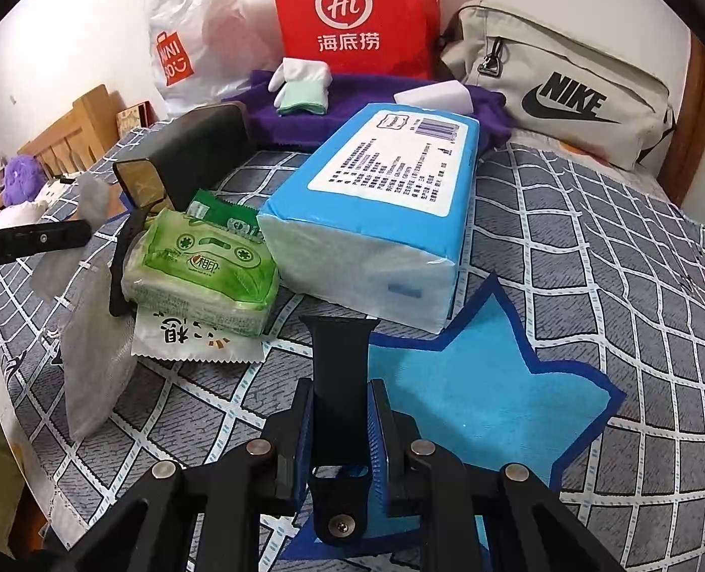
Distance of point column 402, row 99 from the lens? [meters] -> 0.298
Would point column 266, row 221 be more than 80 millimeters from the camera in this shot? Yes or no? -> yes
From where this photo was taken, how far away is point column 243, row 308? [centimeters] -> 13.3
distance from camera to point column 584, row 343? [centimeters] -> 12.5
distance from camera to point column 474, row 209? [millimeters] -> 211
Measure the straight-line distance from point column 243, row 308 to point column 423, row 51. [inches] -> 16.7
